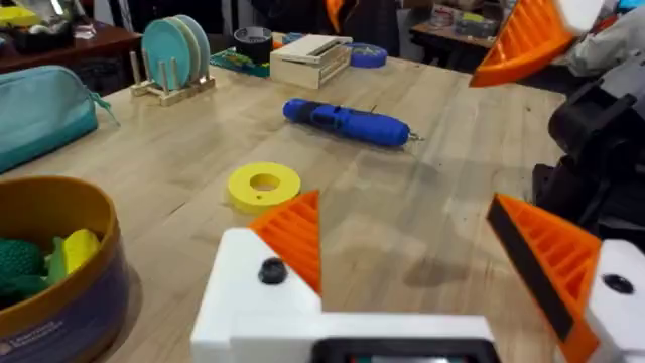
How long is it, the blue screwdriver at (x=377, y=129) in metres? A rough figure will do. Answer: roughly 0.23m
Could you tell me whether the blue screwdriver at (x=377, y=129) would fit into a gap 0.02m wide? Answer: nope
Which is closer: the dish rack at (x=144, y=87), the blue screwdriver at (x=377, y=129)? Answer: the blue screwdriver
